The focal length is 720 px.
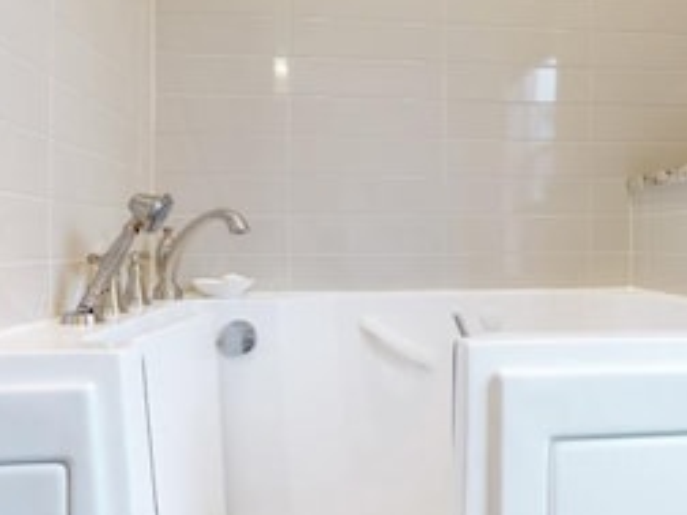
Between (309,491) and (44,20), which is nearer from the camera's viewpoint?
(44,20)

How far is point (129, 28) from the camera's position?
1.65m

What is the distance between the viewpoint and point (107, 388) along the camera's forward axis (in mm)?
799

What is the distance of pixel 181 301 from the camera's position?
5.40ft

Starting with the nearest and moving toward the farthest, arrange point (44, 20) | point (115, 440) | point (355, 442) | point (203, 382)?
1. point (115, 440)
2. point (44, 20)
3. point (203, 382)
4. point (355, 442)

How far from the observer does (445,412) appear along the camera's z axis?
168 centimetres

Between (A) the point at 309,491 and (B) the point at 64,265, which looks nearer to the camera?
(B) the point at 64,265

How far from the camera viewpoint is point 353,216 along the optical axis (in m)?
1.85

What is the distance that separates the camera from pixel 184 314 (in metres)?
1.47

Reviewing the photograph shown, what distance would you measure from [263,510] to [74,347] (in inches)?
36.5

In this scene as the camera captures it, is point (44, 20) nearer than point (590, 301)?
Yes

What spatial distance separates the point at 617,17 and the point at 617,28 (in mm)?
30

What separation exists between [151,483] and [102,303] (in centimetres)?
34

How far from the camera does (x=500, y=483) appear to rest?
2.77 ft

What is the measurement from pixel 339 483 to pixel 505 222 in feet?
2.58

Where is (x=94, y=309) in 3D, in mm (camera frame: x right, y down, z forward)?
(-368, 76, 1119)

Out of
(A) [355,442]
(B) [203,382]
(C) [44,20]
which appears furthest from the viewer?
(A) [355,442]

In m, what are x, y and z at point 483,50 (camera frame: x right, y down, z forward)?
(0.38, -0.55, 1.86)

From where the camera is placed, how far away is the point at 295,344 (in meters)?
1.71

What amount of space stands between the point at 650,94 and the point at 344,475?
4.26 ft

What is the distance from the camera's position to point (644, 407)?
87 cm

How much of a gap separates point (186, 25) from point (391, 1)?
52 centimetres

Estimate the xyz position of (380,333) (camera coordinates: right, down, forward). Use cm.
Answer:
(10, 18, 173)
